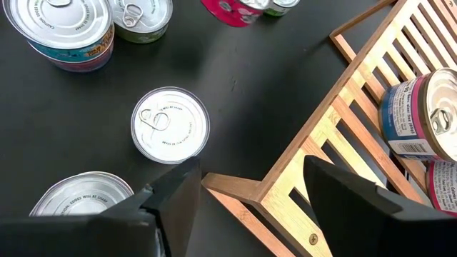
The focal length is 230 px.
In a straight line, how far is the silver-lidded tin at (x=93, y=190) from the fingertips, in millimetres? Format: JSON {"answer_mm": 172}
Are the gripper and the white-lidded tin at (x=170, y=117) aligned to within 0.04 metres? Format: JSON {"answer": false}
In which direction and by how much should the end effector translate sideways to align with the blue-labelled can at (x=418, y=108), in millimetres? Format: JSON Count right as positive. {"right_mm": 152}
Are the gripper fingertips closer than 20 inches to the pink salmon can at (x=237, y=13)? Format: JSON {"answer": true}
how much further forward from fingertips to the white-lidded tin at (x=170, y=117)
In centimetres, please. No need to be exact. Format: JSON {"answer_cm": 15}
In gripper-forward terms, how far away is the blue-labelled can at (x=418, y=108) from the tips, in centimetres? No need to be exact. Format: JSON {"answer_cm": 9}
